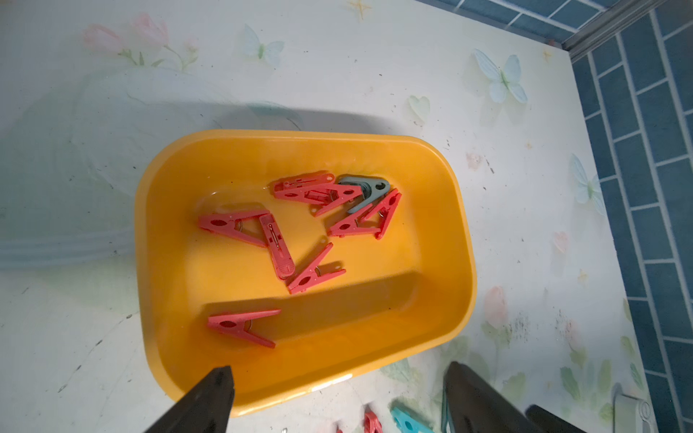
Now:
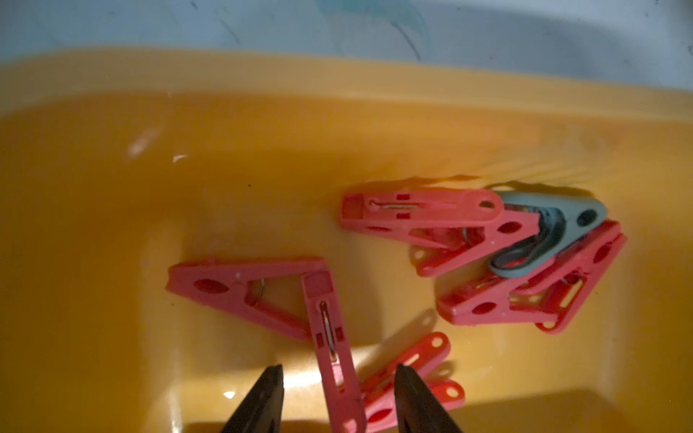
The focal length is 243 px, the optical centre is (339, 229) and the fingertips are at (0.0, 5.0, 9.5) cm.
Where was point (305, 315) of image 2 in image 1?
[262, 232]
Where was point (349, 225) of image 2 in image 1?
[278, 195]
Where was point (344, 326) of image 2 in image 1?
[281, 235]
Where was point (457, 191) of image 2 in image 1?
[321, 176]
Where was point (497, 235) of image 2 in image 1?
[343, 195]
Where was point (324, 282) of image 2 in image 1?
[270, 218]
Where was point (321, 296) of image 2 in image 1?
[269, 223]
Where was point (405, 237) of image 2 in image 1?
[304, 199]
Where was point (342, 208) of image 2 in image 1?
[274, 188]
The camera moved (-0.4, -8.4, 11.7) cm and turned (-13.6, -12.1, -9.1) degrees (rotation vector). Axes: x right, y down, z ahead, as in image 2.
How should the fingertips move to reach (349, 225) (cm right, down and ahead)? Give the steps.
Same point in image 1: (278, 195)
Lens distortion: small
Corrected for the turn = (278, 195) rotated by (13.6, 12.1, 9.1) degrees = (339, 129)
Parallax in y = 129 - 225 = -96 px
Pixels from centre = 129 - 229 = -100 px
Depth = (focal length · move down - pixels from centre · move ahead) / parallax = (243 · (-8.4) - (-100) · 11.7) / (-96) = (-2041.2 - (-1170)) / (-96) = -871.2 / (-96) = 9.1 cm
Right of the camera = (x - centre x) · depth / focal length = (349 - 339) · 9.1 / 243 = 0.4 cm
Down from the camera = (y - centre y) · depth / focal length = (225 - 229) · 9.1 / 243 = -0.1 cm
Offset = (right, down, depth) - fingertips = (0.4, -0.1, 9.1) - (0.0, 5.0, 9.5) = (0.4, -5.1, -0.4) cm
Between the fingers? no
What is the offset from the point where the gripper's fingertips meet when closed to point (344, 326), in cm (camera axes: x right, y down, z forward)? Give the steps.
Same point in image 1: (281, 235)
Lens distortion: small
Corrected for the turn = (281, 235) rotated by (13.6, 12.1, 9.1) degrees = (337, 172)
Parallax in y = 172 - 326 = -154 px
Pixels from centre = 172 - 229 = -57 px
Depth = (focal length · move down - pixels from centre · move ahead) / parallax = (243 · (-8.4) - (-57) · 11.7) / (-154) = (-2041.2 - (-666.9)) / (-154) = -1374.3 / (-154) = 8.9 cm
Right of the camera ≈ 0.2 cm
Down from the camera ≈ 3.3 cm
Offset = (right, down, depth) - fingertips = (0.2, 3.3, 8.9) - (0.0, 5.0, 9.5) = (0.2, -1.7, -0.6) cm
Between the fingers? no
